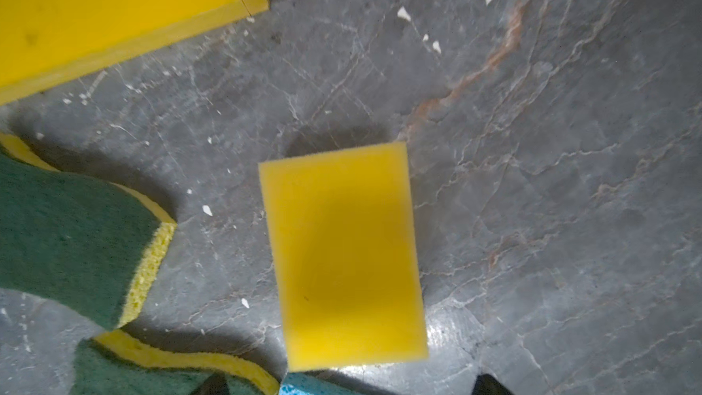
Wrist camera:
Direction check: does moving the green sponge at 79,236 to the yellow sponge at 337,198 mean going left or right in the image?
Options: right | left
right
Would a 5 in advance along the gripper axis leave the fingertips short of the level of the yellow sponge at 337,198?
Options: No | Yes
No
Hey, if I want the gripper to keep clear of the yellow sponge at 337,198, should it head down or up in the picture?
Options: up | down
down
